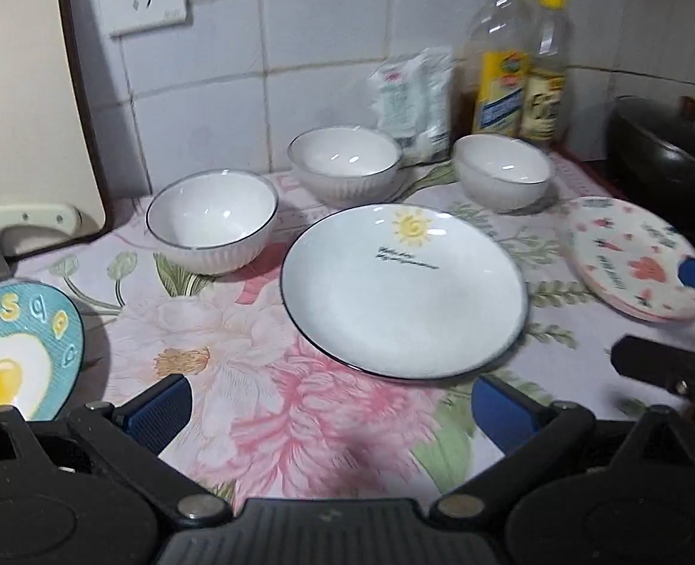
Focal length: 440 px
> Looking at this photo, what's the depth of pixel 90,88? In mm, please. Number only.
378
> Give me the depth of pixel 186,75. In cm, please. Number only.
41.5
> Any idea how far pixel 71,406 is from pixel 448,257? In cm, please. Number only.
35.4
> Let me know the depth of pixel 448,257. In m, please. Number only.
0.415
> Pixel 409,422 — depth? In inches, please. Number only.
11.8
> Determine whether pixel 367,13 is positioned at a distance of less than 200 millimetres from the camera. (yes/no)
no
